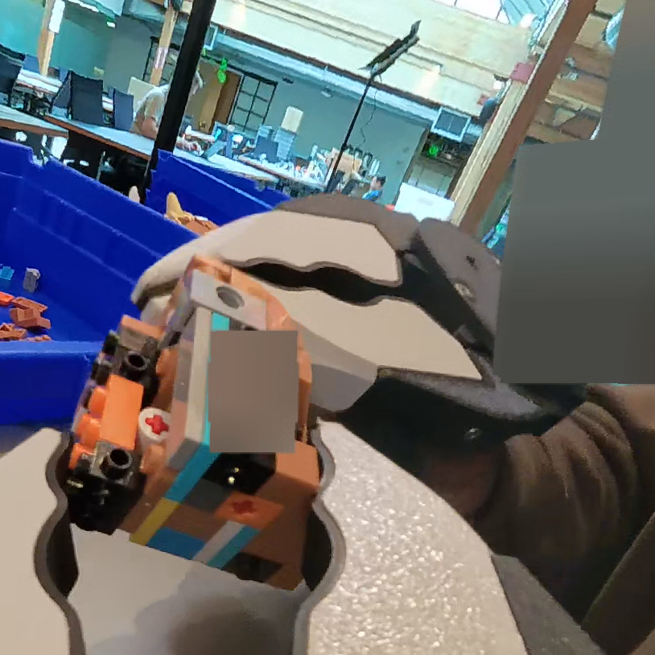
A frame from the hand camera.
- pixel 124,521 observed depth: 11 cm.
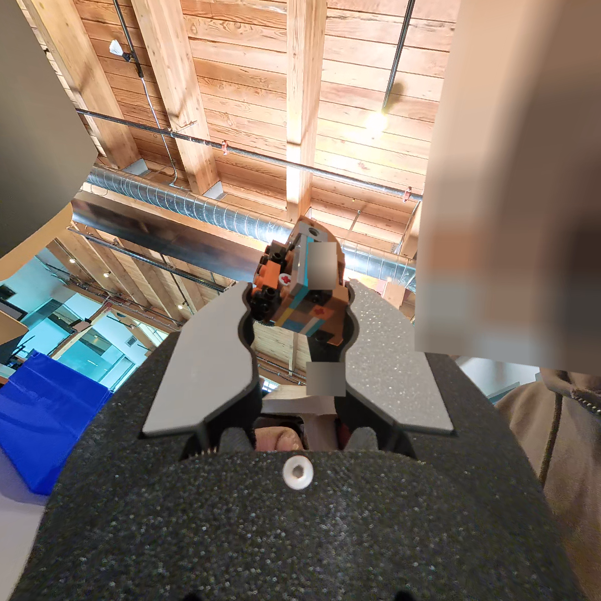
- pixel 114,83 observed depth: 279 cm.
